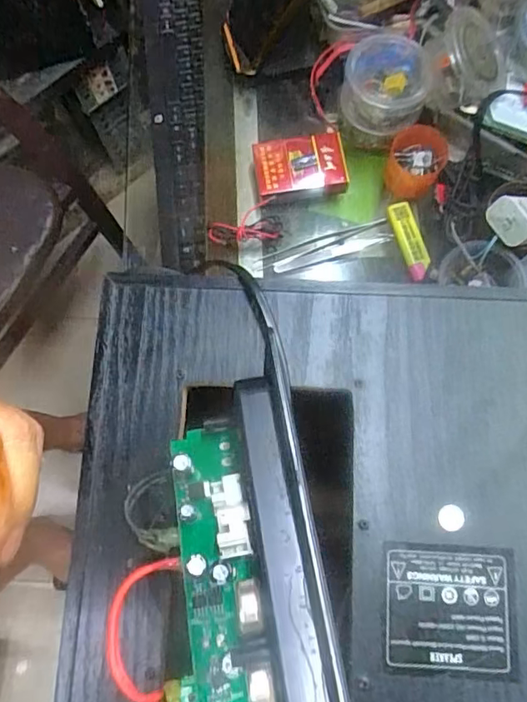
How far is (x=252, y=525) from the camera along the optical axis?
0.19 meters

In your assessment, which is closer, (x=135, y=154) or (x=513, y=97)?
(x=513, y=97)

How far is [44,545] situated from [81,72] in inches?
38.98

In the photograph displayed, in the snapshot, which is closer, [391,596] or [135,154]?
[391,596]

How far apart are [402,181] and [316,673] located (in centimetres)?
47.3

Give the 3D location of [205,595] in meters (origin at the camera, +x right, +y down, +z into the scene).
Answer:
(-0.020, 0.085, 0.187)

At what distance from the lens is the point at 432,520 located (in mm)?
223

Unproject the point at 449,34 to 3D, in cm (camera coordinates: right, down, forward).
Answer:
(15.7, -26.7, 44.6)

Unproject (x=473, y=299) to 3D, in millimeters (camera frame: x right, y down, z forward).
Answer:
(95, -24, 243)

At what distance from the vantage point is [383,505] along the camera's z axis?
224mm

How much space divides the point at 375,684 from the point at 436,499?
0.245 ft

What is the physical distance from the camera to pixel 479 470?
228mm

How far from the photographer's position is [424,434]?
0.758ft

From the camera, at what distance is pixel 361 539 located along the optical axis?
8.69 inches

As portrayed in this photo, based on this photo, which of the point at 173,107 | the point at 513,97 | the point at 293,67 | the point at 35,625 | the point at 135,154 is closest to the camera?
the point at 513,97

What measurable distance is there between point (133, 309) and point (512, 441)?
0.18 metres

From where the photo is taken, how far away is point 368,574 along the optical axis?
0.716 ft

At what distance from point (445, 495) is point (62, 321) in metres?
1.19

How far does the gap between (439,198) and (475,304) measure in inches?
13.02

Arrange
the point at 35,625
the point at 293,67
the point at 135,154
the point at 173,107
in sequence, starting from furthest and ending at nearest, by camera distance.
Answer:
1. the point at 135,154
2. the point at 35,625
3. the point at 173,107
4. the point at 293,67

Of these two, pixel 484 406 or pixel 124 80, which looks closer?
pixel 484 406

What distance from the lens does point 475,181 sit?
51.4cm

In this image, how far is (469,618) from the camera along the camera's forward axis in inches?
8.48
